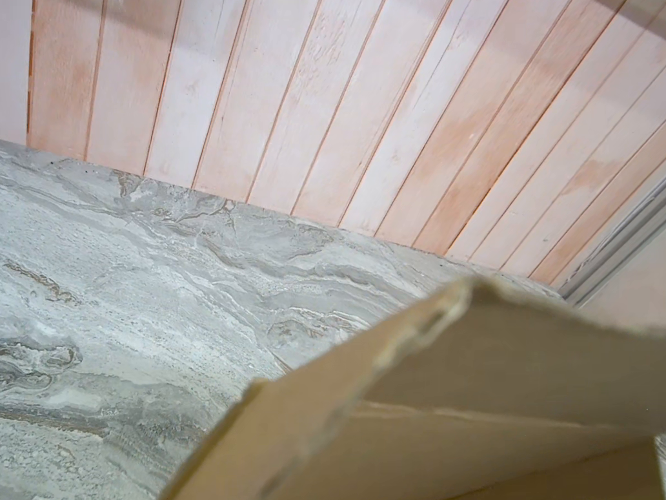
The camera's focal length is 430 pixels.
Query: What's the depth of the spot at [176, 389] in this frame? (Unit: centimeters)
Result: 30.4 cm
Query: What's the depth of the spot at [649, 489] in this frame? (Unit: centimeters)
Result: 16.3 cm
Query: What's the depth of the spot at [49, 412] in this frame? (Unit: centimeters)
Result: 23.8 cm
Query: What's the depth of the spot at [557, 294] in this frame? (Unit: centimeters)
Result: 87.6 cm
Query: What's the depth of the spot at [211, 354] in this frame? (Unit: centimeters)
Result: 35.0 cm
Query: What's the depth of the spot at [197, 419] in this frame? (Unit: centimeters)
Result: 29.4 cm
